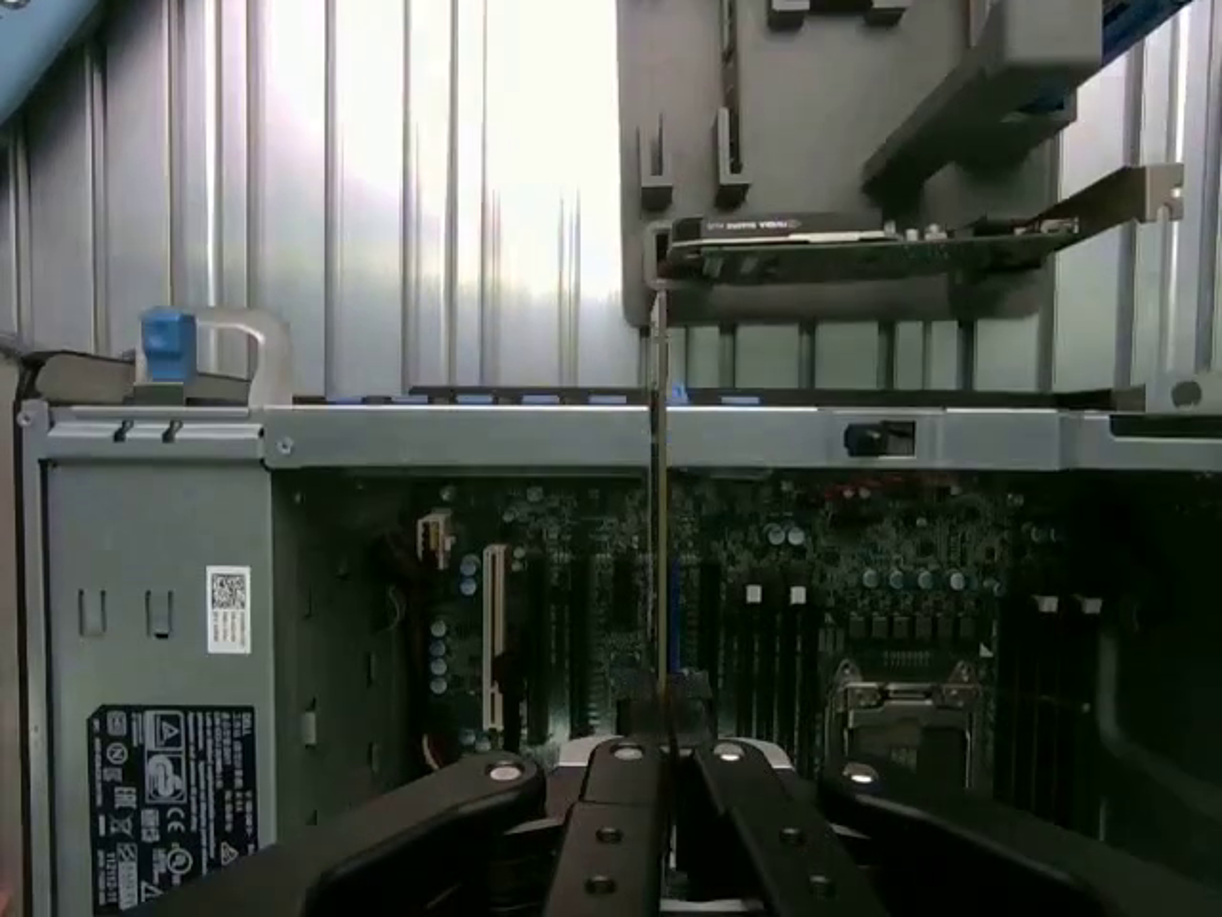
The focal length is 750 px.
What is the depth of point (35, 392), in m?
0.22
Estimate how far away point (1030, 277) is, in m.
0.37
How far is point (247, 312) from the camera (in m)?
0.24
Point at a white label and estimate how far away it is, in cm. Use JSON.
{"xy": [226, 581], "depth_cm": 21.9}
